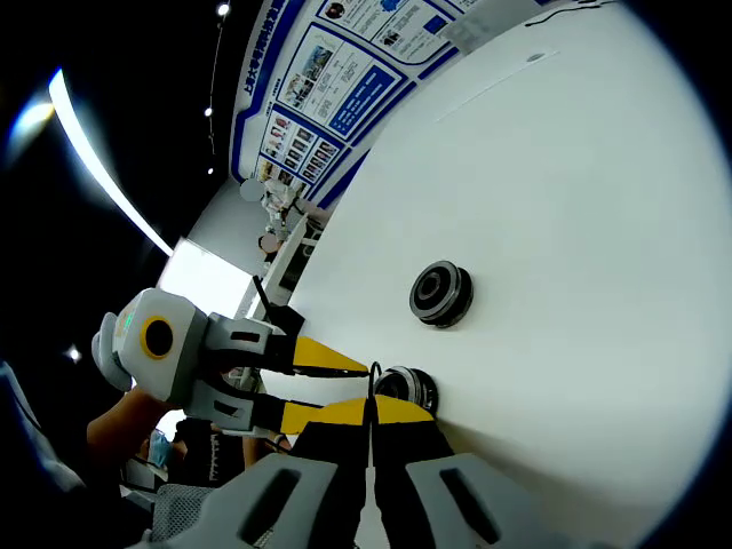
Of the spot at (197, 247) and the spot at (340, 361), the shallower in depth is the spot at (340, 361).
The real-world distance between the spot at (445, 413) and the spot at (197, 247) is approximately 4.499 meters.
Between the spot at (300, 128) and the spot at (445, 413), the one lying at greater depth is the spot at (300, 128).
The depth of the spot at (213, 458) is 0.474 meters.
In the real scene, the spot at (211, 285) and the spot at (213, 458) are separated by 3.714 meters, point to point.
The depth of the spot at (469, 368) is 0.120 meters.
